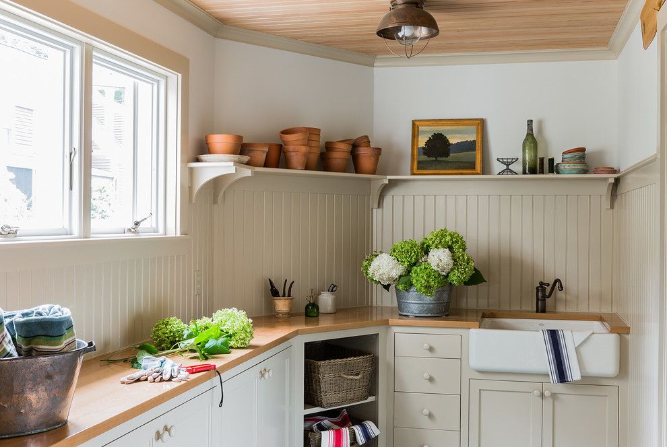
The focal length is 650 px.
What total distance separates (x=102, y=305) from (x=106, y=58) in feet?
3.08

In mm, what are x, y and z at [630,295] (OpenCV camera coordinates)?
(1407, 342, 3057)

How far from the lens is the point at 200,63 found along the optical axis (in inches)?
124

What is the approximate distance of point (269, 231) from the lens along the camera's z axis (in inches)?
138

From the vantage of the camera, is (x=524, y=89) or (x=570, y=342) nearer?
(x=570, y=342)

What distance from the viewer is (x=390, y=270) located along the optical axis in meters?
3.32

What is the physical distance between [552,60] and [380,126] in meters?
1.04

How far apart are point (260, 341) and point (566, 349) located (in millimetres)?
1455

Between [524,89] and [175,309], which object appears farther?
[524,89]

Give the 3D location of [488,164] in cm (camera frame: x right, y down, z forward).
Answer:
(90, -34, 376)

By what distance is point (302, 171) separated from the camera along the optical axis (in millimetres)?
3365

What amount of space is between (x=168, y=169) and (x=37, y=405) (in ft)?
5.14

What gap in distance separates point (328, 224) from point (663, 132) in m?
1.91

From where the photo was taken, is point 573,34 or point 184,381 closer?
point 184,381

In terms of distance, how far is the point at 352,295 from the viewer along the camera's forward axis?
381 centimetres

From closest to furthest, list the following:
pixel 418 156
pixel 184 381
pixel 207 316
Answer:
1. pixel 184 381
2. pixel 207 316
3. pixel 418 156

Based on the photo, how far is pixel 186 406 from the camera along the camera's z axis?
2.03m

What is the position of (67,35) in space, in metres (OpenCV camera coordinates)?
(-0.91, -0.65, 2.22)

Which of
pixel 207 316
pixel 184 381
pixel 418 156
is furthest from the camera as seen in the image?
pixel 418 156

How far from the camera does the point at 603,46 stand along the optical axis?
3584mm

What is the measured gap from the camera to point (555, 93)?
12.2 ft

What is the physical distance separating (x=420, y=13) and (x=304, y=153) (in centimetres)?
100

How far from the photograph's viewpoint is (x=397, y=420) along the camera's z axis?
332 cm
